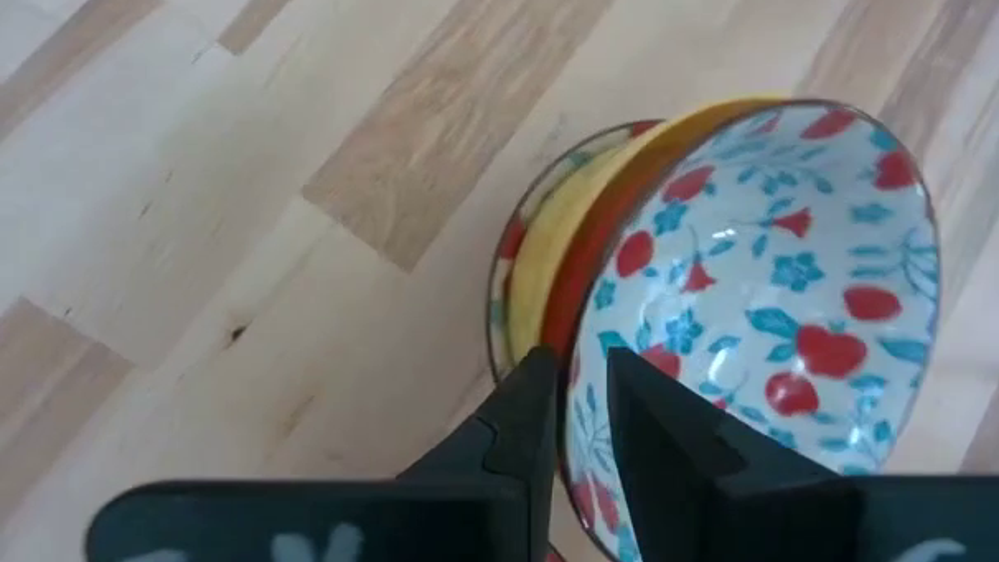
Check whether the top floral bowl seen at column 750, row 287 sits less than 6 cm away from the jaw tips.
No
